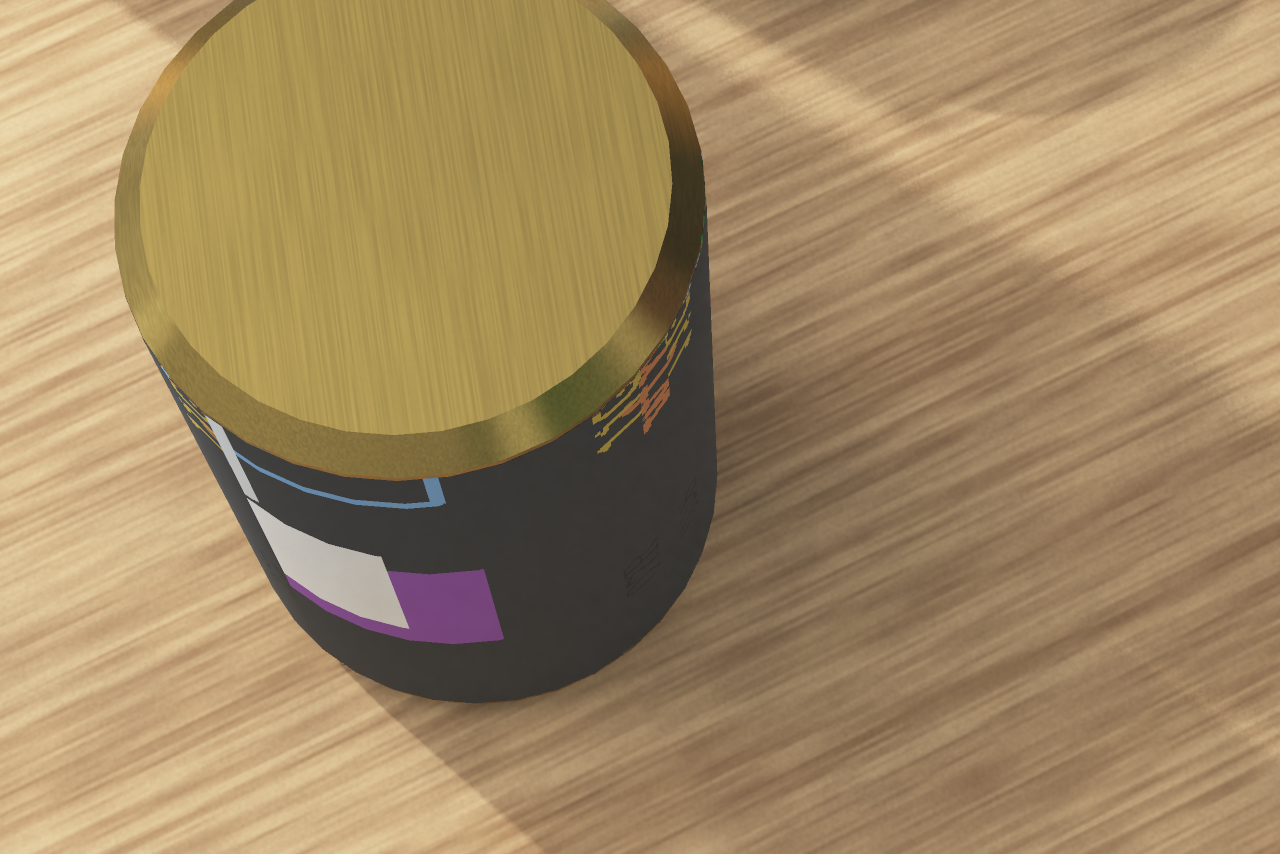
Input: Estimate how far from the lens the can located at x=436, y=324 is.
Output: 34.5 centimeters.
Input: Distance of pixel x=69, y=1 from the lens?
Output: 48.9 centimeters.
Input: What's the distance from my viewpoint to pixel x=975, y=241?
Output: 46.6 centimeters.
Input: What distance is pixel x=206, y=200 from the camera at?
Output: 35.2 centimeters.
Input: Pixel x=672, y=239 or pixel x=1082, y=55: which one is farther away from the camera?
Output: Pixel x=1082, y=55.
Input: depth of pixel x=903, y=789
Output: 43.4 centimeters.
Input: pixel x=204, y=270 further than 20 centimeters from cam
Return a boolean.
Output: True
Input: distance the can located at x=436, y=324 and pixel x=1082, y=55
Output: 17.3 centimeters.
